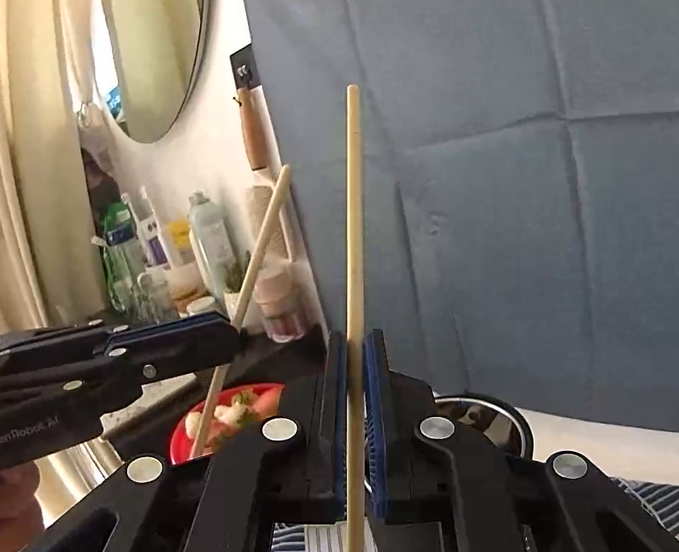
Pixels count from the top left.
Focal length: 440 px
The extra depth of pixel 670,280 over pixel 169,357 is 13.1cm.
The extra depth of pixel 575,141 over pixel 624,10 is 7.3cm.
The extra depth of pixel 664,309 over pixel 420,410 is 20.0cm.
